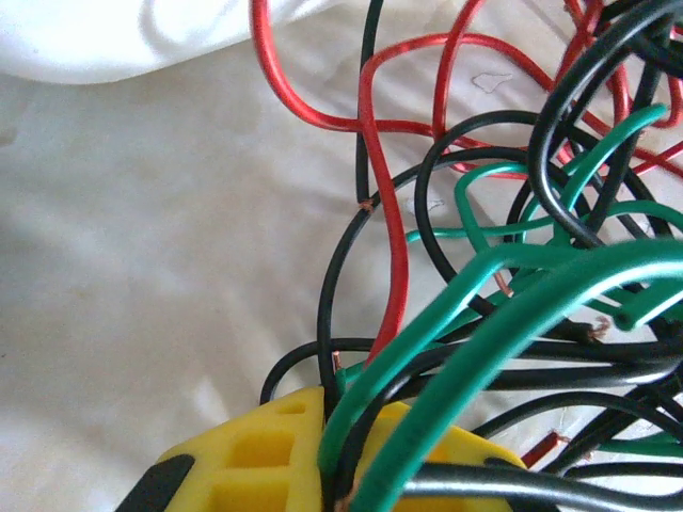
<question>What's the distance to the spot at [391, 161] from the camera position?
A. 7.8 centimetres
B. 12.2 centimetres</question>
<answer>B</answer>
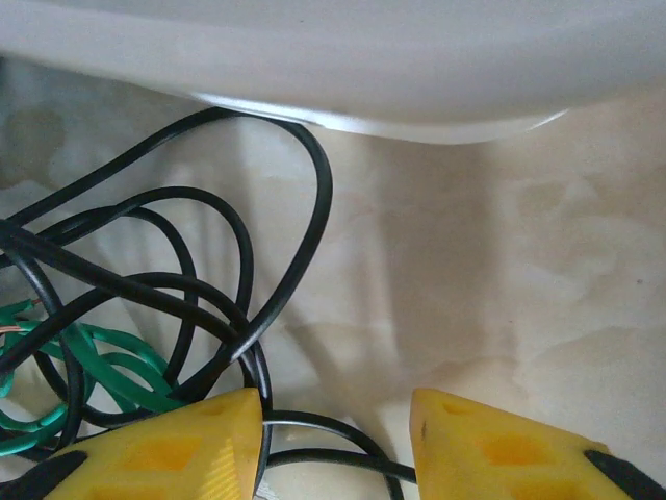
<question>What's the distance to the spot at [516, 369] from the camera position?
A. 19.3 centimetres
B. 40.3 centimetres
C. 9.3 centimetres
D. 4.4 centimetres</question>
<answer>C</answer>
